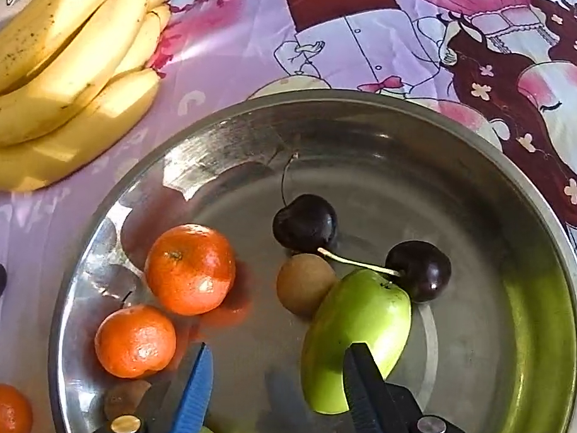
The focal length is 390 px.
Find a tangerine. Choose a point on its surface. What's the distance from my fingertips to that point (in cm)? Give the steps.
Where the fingertips would meet: pixel (277, 357), depth ≈ 12.9 cm
Tangerine: pixel (191, 262), depth ≈ 15.7 cm
Ahead = object depth - fingertip depth = 15.7 - 12.9 = 2.8 cm
Right of the fingertips ≈ -3.5 cm
Down from the fingertips ≈ -3.2 cm
Distance = √(ahead² + right² + down²) = √(2.8² + (-3.5)² + (-3.2)²) = 5.5 cm
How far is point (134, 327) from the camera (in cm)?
15.4
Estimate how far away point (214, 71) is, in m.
0.24
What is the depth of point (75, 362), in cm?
16.2
